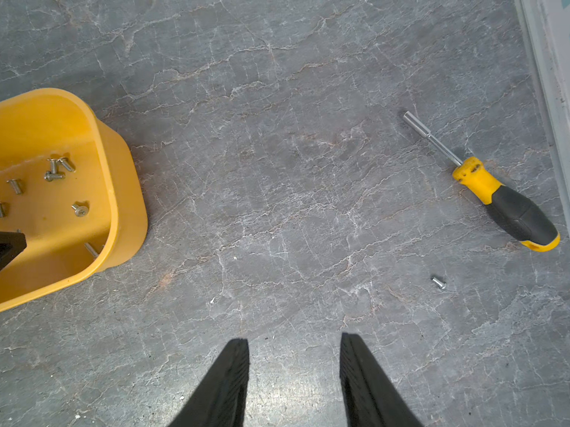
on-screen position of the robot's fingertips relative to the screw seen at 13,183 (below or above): below
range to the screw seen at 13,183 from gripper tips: 36.8 cm
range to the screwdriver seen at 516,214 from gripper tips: 25.7 cm
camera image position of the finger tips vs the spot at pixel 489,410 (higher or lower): higher
